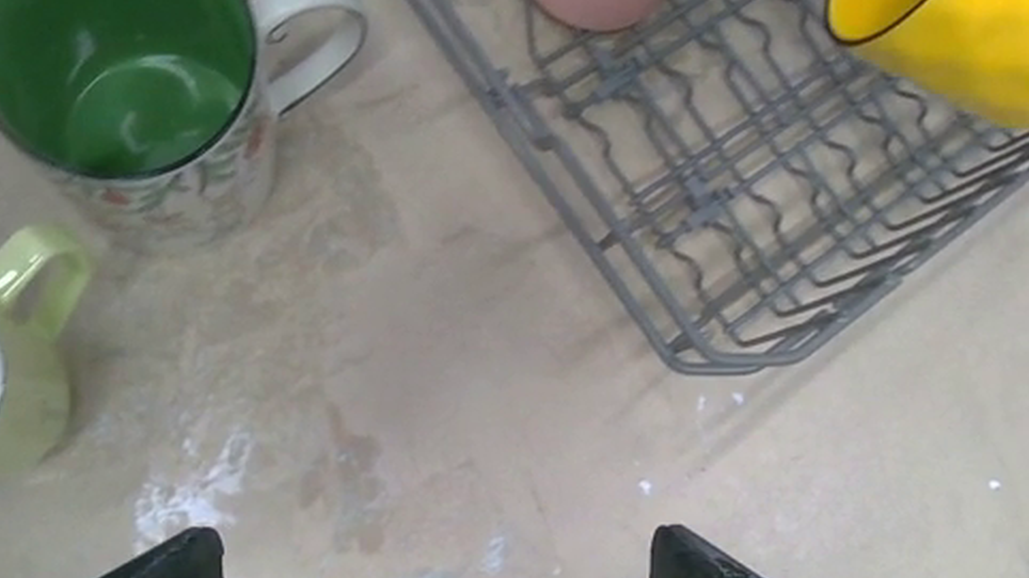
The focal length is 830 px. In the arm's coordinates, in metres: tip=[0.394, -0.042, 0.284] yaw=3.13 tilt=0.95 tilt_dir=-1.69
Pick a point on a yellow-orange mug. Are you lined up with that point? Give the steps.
Yellow-orange mug: at (1008, 1)
Going straight down, the gripper lands at: (373, 519)
Gap right in the image ≈ 0.187 m
Gap up in the image ≈ 0.165 m
Image right, in the arm's axes = (cos(yaw), sin(yaw)) = (cos(3.13), sin(3.13)) = (-1.000, 0.012)
Image up, in the arm's axes = (-sin(yaw), cos(yaw)) = (-0.012, -1.000)
Move = gap right × image right + gap up × image up = 0.187 × (-1.000, 0.012) + 0.165 × (-0.012, -1.000) = (-0.189, -0.163) m
New position = tip + move = (0.394, -0.042) + (-0.189, -0.163) = (0.205, -0.205) m
Distance to move = √((-0.189)² + (-0.163)²) = 0.250 m
Lined up (within 0.02 m)? 0.250 ≥ 0.02, so no
